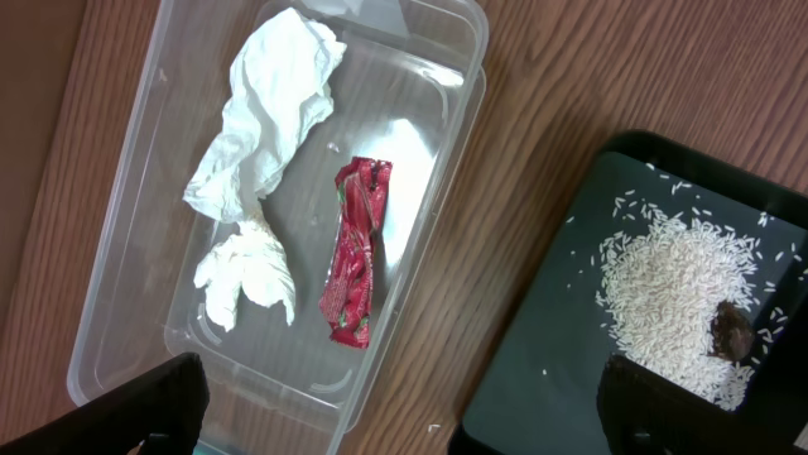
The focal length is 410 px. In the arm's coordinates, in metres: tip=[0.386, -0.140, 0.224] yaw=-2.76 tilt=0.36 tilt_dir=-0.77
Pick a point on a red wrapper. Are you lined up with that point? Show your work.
Red wrapper: at (362, 177)
Spot straight below the gripper: (446, 242)
Error right in the picture ~ -0.063 m
Error up in the picture ~ 0.050 m
Picture right, in the arm's axes = (cos(yaw), sin(yaw)) = (cos(-2.76), sin(-2.76)) = (-0.928, -0.372)
Picture up, in the arm's axes = (-sin(yaw), cos(yaw)) = (0.372, -0.928)
Move = error right * picture right + error up * picture up = -0.063 * (-0.928, -0.372) + 0.050 * (0.372, -0.928) = (0.077, -0.023) m
New position = tip + move = (0.386, -0.140) + (0.077, -0.023) = (0.463, -0.163) m
Distance to move = sqrt(0.077**2 + (-0.023)**2) = 0.080 m
Lined up (within 0.02 m)? 0.080 >= 0.02, so no
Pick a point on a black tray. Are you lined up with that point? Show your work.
Black tray: at (532, 412)
Spot straight below the gripper: (446, 242)
Error right in the picture ~ 0.070 m
Error up in the picture ~ -0.132 m
Picture right, in the arm's axes = (cos(yaw), sin(yaw)) = (cos(-2.76), sin(-2.76)) = (-0.928, -0.372)
Picture up, in the arm's axes = (-sin(yaw), cos(yaw)) = (0.372, -0.928)
Move = error right * picture right + error up * picture up = 0.070 * (-0.928, -0.372) + (-0.132) * (0.372, -0.928) = (-0.114, 0.096) m
New position = tip + move = (0.386, -0.140) + (-0.114, 0.096) = (0.272, -0.044) m
Distance to move = sqrt((-0.114)**2 + 0.096**2) = 0.149 m
Lined up (within 0.02 m)? 0.149 >= 0.02, so no
